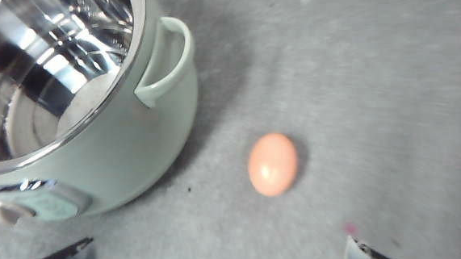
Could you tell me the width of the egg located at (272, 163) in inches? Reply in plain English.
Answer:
1.8 in wide.
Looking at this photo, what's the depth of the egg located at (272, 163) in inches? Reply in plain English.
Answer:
About 12.5 in.
